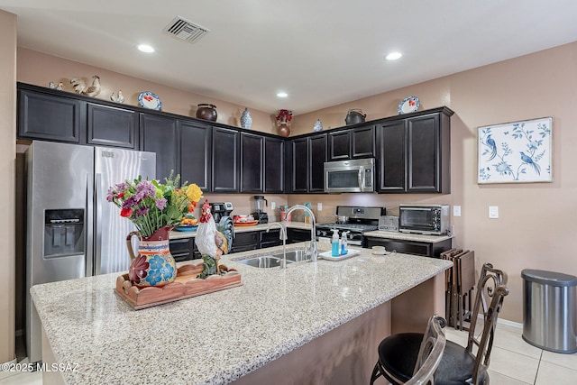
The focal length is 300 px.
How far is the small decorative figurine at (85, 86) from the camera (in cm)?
306.2
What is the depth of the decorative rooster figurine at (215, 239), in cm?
143.1
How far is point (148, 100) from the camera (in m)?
3.531
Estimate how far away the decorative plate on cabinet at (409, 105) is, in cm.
372.3
